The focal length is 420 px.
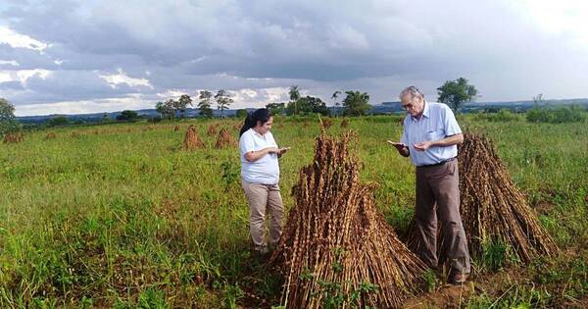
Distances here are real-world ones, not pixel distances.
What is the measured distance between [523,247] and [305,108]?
4351 centimetres

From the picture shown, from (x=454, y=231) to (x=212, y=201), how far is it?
3.67 metres

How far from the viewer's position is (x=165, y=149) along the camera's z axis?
14.3 metres

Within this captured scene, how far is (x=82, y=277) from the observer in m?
4.02

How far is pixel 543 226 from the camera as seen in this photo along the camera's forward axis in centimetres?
500

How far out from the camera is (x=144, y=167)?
984 cm

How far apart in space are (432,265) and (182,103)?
61.2m

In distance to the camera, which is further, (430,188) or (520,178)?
(520,178)

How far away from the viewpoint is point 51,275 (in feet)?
13.1

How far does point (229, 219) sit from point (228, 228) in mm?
416

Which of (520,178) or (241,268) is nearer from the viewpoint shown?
(241,268)

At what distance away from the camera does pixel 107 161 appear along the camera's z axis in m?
10.8

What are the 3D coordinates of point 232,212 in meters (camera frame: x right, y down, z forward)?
(-0.84, 0.79, 5.82)

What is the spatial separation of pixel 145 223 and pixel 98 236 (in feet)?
2.00

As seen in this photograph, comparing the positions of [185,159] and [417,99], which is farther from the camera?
[185,159]

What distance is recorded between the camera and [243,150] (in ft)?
13.9

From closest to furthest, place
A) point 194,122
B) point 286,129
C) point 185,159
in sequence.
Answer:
point 185,159 < point 286,129 < point 194,122

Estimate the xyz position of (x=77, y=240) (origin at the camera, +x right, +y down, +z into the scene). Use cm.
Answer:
(-238, 95, 467)

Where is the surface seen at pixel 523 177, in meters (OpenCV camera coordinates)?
(3.97, 0.39, 7.32)

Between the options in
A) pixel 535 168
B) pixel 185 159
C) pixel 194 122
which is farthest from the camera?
pixel 194 122

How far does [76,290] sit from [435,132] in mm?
3636

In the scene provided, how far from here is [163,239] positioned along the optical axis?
16.0ft

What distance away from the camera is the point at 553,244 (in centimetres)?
465
